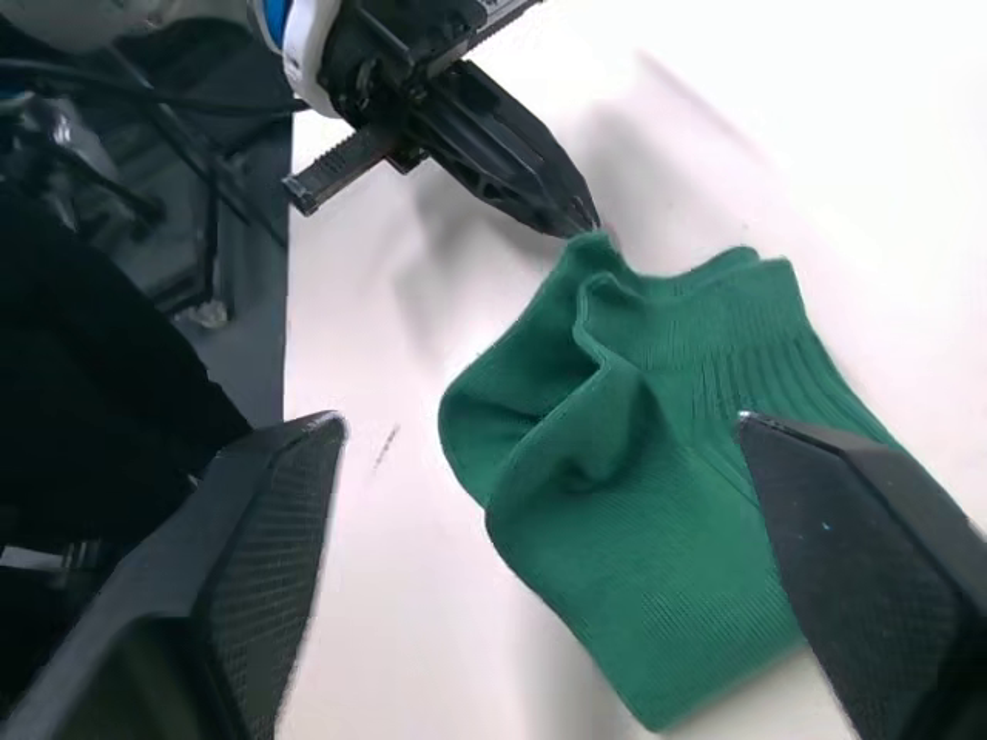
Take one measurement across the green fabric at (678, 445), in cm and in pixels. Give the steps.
Real span ≈ 10.5 cm
Edge pixels: (503, 557), (826, 352)
Span in the image = √((826 − 503)² + (557 − 352)²) = 383 px
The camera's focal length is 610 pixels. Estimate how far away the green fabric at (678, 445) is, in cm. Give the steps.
Depth = focal length × real span ÷ span in the image = 610 × 10.5 ÷ 383 = 16.7 cm
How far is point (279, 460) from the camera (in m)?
0.074
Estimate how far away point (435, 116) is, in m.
0.205
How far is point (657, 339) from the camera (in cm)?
18.4
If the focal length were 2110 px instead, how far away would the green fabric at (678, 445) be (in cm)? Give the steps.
Depth = focal length × real span ÷ span in the image = 2110 × 10.5 ÷ 383 = 57.8 cm
